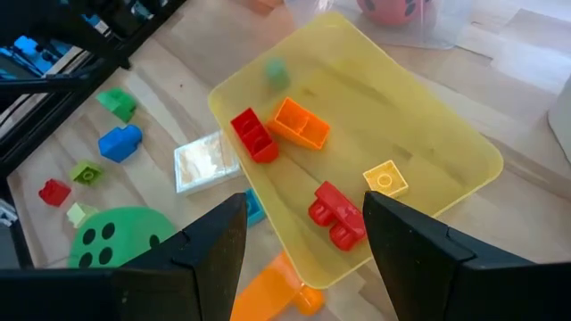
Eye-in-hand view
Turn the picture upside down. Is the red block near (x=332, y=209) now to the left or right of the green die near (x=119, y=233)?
left
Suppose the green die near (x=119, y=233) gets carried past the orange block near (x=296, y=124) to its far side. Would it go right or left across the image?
right
